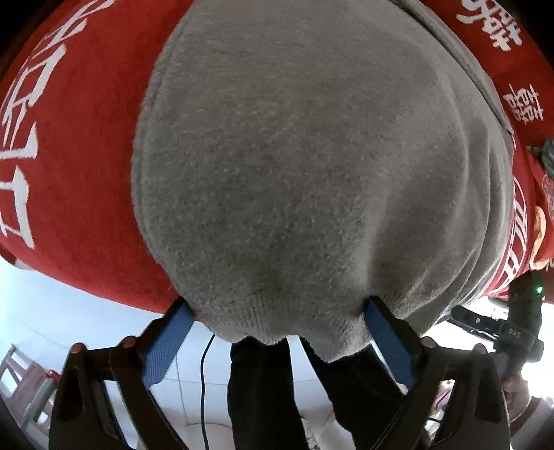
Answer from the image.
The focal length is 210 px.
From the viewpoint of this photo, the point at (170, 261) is 0.094 m away.
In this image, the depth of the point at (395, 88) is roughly 0.076 m.
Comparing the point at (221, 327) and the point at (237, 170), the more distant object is the point at (221, 327).
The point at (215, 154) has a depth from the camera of 0.079 m.
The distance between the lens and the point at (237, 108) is 0.073 m.
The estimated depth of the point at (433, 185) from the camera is 0.104 m.
